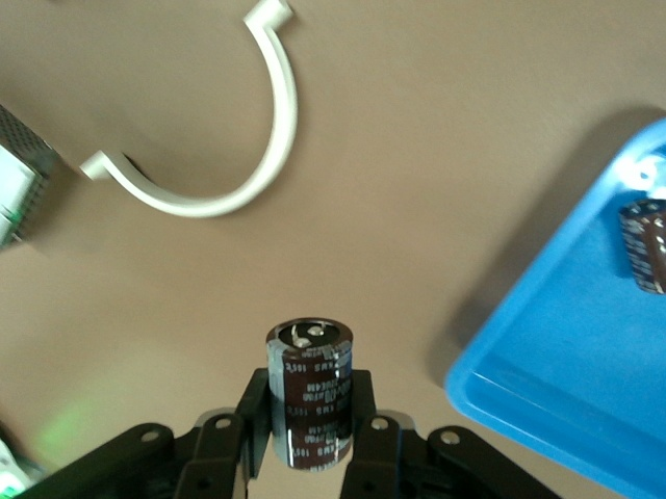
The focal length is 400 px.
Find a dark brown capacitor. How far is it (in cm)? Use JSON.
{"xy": [641, 217], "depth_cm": 25.7}
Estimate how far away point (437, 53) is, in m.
0.27
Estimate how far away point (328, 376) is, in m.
0.13
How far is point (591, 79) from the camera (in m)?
0.26
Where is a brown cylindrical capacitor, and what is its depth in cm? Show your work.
Location: (308, 348)
Edges: (309, 318), (309, 470)
Size in pixels = 470 - 318 = 152 px
Actual size ≈ 5.1 cm
Distance = focal length * actual size / size in pixels = 400 * 5.1 / 152 = 13.4 cm
